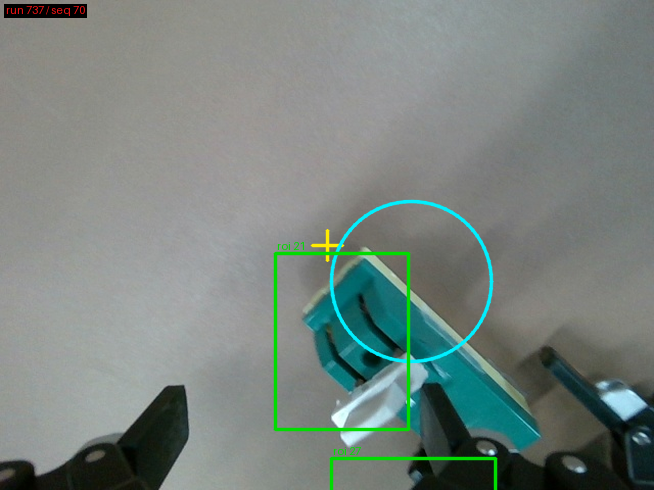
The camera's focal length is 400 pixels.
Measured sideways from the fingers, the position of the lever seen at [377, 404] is 3 centimetres to the right.
